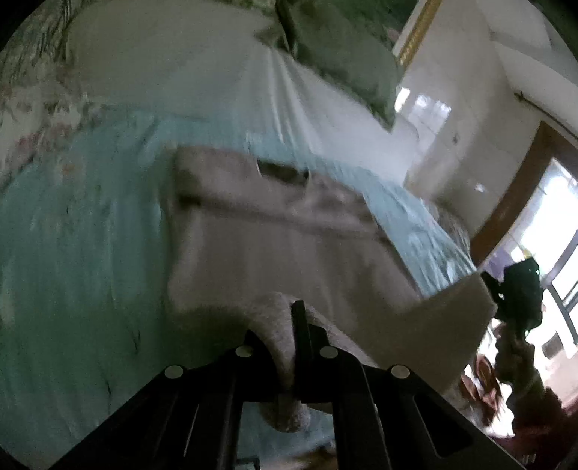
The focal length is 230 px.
What's the range from the camera to the beige knit garment at (291, 242)? In centimeters, please. Round it. Leave out the unit. 38
Which sits further from the lens, point (140, 259) or point (423, 295)? point (423, 295)
If I drew a straight line from the beige knit garment at (291, 242) to point (140, 259), how long would it be? In centimeters, please. Round it. Leave out the unit. 24
Please identify which of point (163, 135) and point (212, 219) is nearest the camera. point (212, 219)
Find the depth of the white sheet at (178, 62). In centimeters, please. Round it. Leave out the unit. 45
Estimate the true distance between the white sheet at (178, 62) and point (212, 219). In centimeters, please. Round it. Leave out the unit. 50
What depth does the camera see point (435, 99) at? In centimeters, please. Round it. Leave out the unit. 107
